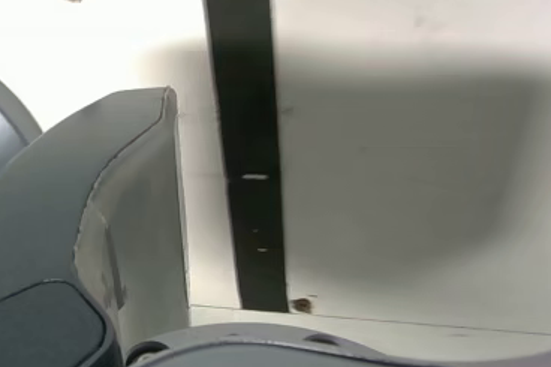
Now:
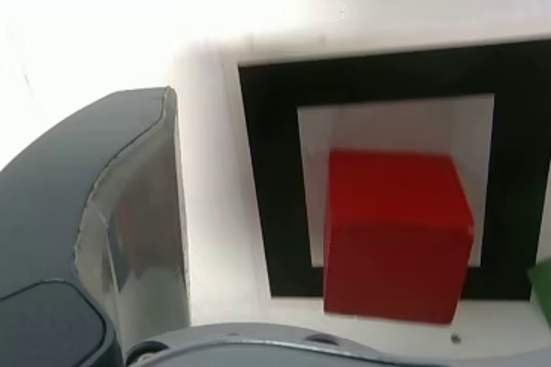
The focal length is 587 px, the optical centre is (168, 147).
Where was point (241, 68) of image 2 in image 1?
out of view
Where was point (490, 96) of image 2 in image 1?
out of view
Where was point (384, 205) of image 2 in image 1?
out of view
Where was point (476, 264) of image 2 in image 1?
out of view
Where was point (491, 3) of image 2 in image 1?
out of view
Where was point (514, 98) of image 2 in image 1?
out of view
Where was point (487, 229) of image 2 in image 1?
out of view
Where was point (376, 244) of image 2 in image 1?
out of view
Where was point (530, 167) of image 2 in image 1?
out of view
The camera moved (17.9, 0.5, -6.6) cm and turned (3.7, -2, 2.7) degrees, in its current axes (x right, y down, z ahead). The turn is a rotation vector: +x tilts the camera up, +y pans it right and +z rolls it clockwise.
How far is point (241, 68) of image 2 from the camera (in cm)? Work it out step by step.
Same point in image 1: out of view, so can't triangulate
Depth ≈ 19.8 cm
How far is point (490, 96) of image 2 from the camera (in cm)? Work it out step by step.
Same point in image 1: out of view, so can't triangulate
Depth ≈ 18.4 cm
